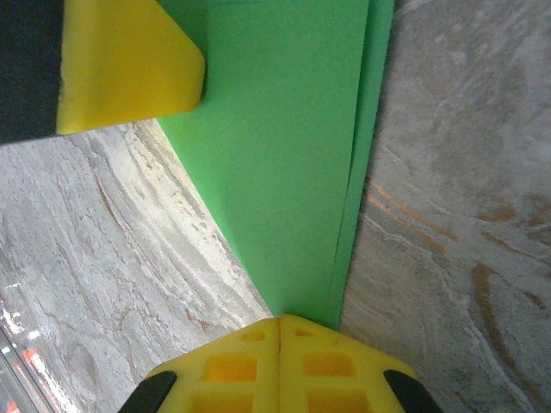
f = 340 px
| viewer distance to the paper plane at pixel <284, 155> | 8.2 cm |
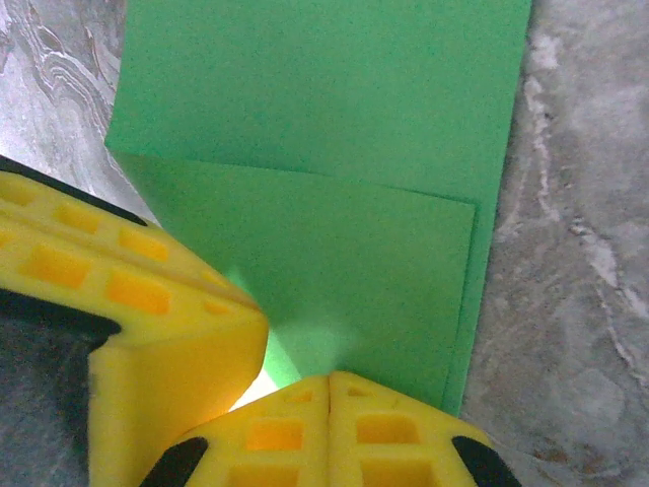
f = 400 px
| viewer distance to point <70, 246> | 6.3 cm |
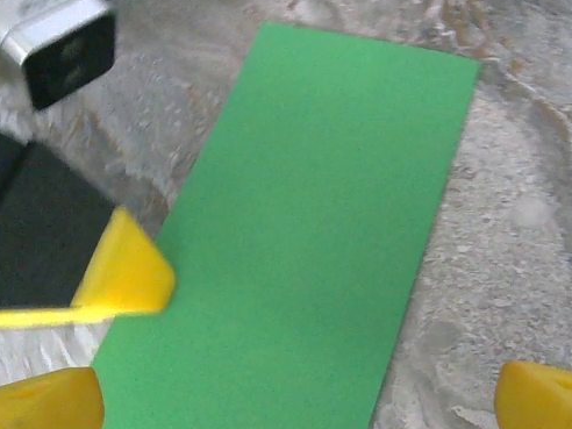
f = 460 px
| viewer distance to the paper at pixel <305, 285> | 17.9 cm |
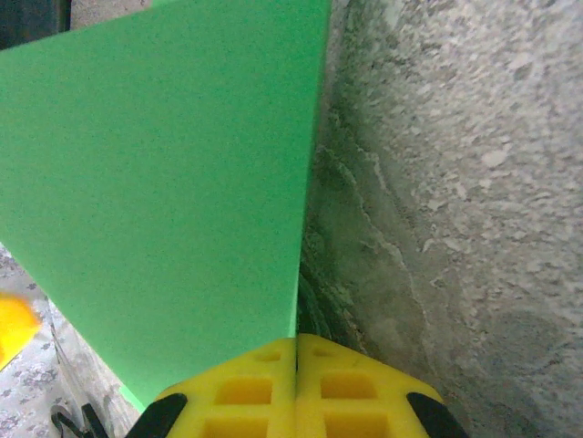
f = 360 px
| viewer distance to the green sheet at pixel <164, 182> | 9.2 cm |
